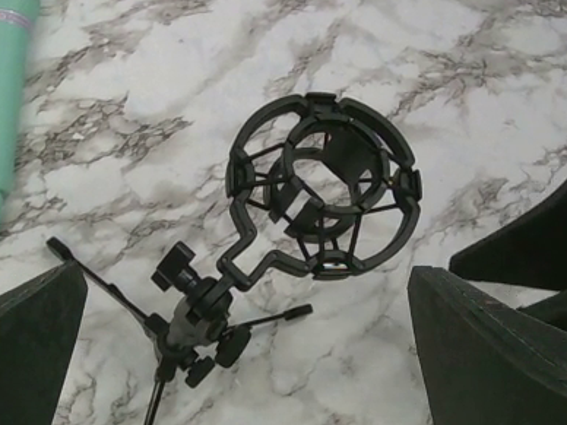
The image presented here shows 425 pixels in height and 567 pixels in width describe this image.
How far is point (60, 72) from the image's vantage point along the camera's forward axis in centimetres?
46.0

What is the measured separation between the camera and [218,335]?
0.888 feet

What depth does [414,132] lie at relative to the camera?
545mm

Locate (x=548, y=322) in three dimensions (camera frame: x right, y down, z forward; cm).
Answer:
(12.0, 5.0, 26.0)

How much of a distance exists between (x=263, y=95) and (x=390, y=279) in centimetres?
19.5

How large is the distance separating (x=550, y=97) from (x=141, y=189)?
44.7 centimetres

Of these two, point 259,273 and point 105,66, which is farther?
point 105,66

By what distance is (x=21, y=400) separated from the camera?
11.2cm

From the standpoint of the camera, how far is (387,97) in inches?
21.68

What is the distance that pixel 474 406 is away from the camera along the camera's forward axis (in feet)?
0.345

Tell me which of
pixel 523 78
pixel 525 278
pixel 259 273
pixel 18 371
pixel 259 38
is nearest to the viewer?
pixel 18 371

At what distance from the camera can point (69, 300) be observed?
5.53 inches

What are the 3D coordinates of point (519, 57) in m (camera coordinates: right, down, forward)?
(0.258, -0.169, 0.625)

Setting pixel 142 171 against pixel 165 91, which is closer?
pixel 142 171

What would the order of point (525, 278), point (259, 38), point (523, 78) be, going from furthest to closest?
point (523, 78), point (259, 38), point (525, 278)

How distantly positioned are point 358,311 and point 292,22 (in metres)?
0.282

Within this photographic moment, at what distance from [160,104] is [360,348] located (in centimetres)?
25.7

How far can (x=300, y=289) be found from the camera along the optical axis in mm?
455

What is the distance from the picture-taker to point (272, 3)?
21.66 inches

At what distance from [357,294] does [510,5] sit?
40.7 centimetres

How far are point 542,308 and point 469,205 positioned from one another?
0.915 ft

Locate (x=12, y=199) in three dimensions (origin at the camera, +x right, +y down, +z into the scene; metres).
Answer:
(-0.198, -0.010, 0.414)

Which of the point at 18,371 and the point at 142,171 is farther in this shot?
the point at 142,171
